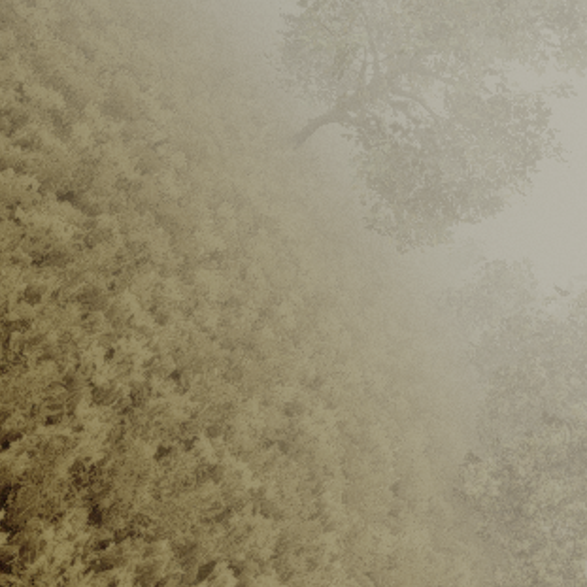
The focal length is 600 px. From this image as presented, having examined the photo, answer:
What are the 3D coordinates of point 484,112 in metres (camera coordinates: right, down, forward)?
(6.37, -6.06, 18.99)

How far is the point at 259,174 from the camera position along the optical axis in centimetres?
1680

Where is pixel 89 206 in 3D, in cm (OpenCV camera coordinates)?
(-263, -120, 878)

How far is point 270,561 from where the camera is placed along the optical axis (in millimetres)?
6792

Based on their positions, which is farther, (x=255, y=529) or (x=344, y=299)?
(x=344, y=299)

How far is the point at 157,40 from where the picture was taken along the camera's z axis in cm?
1642

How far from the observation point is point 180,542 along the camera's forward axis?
230 inches

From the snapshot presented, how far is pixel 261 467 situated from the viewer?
294 inches

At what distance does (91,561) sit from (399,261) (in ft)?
65.6

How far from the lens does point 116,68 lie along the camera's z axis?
12.8m

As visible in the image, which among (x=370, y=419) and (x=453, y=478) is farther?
(x=453, y=478)

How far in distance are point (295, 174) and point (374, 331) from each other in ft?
21.5

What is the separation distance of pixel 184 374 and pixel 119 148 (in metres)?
3.69

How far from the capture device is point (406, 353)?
15655 mm

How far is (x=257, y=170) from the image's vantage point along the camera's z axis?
53.9 ft

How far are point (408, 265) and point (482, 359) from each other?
573 centimetres

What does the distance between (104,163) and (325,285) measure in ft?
20.4

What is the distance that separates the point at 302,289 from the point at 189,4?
15899 millimetres

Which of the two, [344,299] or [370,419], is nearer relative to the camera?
[370,419]

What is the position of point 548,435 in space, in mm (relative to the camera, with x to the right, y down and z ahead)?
(5232, 2892, 11738)

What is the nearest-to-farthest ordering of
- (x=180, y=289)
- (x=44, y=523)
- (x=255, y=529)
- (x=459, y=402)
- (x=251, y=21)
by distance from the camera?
(x=44, y=523)
(x=255, y=529)
(x=180, y=289)
(x=459, y=402)
(x=251, y=21)

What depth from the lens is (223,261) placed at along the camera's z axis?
426 inches

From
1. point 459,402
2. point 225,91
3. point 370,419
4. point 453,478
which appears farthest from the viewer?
point 225,91
